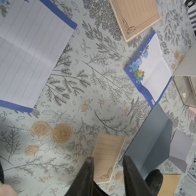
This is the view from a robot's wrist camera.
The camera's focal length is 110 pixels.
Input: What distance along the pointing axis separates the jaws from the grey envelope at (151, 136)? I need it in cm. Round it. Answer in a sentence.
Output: Along the tool axis, the grey envelope at (151, 136) sits beyond the tool tip by 22 centimeters.
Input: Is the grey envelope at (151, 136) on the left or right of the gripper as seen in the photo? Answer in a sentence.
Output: With the gripper as reference, the grey envelope at (151, 136) sits to the right.
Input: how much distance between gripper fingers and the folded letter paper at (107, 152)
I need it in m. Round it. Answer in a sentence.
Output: The folded letter paper at (107, 152) lies roughly 0.21 meters from the fingertips.
